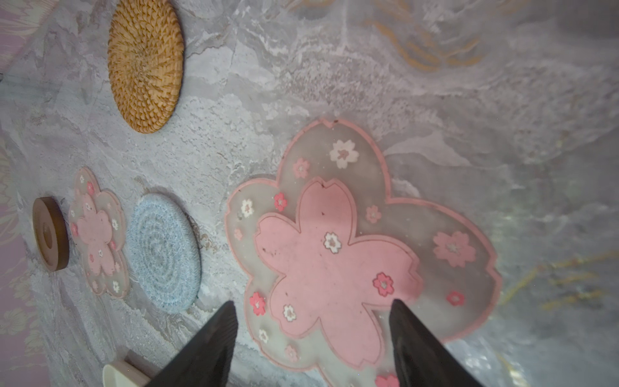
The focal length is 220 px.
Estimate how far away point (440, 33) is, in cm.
9.0
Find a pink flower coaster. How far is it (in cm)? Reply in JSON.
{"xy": [336, 247], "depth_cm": 12.1}
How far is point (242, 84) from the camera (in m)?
0.140
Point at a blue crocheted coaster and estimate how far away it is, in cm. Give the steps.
Location: (164, 258)
Endpoints: (143, 196), (182, 311)
Size in pixels = sqrt((182 - 143)^2 + (311 - 196)^2) = 121 px
True size ≈ 10.3 cm
Depth = focal length * true size / size in pixels = 220 * 10.3 / 121 = 18.7 cm
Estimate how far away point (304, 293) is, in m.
0.134
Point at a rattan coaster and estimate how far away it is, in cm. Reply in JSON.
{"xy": [145, 46], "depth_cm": 17.6}
